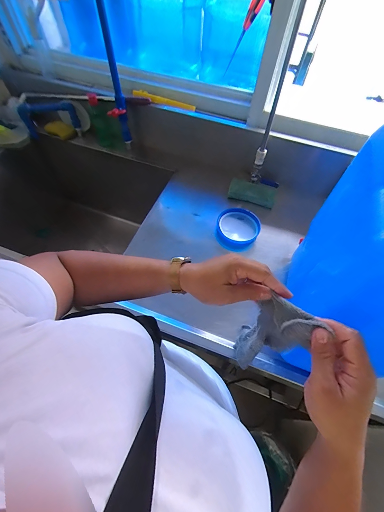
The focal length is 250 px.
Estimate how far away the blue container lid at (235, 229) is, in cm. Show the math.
Edges: (215, 229), (260, 229)
Real span ~ 12.9 cm
Apparent span = 260 - 215 = 45 px
Distance from the camera = focal length * real span / apparent span = 250 * 12.9 / 45 = 71.7 cm
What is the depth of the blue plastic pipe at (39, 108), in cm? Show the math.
Edges: (22, 120), (75, 109)
Real span ~ 18.7 cm
Apparent span = sqrt((75 - 22)**2 + (120 - 109)**2) = 54 px
Distance from the camera = focal length * real span / apparent span = 250 * 18.7 / 54 = 86.6 cm
